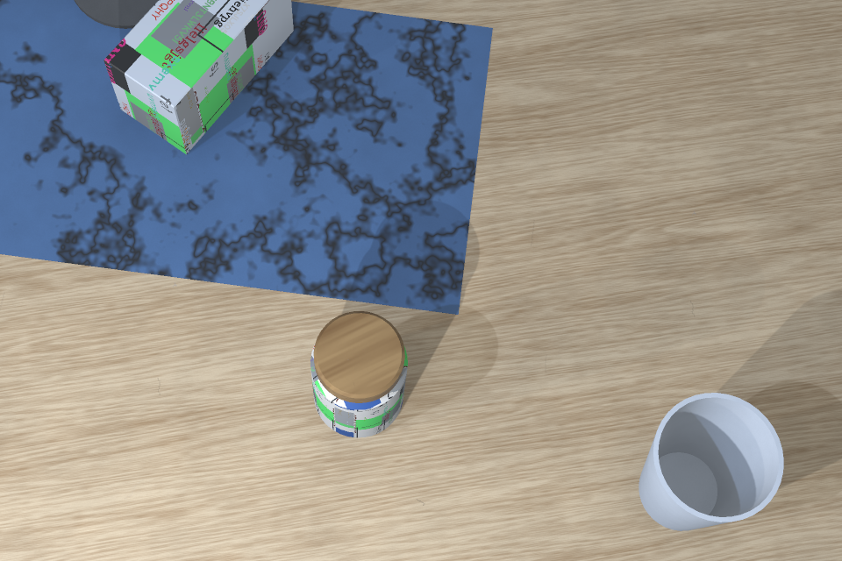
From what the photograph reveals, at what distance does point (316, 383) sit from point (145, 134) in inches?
10.03

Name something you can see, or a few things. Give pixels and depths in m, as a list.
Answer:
- cup (710, 464): 0.894 m

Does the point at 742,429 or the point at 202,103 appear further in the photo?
the point at 202,103

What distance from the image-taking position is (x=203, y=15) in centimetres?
91.8

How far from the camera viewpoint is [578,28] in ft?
3.324

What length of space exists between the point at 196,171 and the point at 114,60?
0.328 ft

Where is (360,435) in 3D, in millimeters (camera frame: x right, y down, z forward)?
(-39, 101, 886)

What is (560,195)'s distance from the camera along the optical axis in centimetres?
96.6

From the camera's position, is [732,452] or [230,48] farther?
[230,48]

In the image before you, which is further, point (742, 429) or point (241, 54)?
point (241, 54)

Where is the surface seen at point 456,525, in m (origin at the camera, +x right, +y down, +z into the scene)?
(0.023, 0.160, 0.882)

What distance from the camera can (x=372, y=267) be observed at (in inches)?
37.01

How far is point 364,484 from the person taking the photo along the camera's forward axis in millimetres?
888

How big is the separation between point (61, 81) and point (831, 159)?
562 mm

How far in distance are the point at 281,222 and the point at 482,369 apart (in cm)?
17.5

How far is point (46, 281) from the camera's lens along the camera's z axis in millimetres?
925

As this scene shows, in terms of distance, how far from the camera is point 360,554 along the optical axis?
873 mm

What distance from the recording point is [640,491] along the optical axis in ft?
2.904
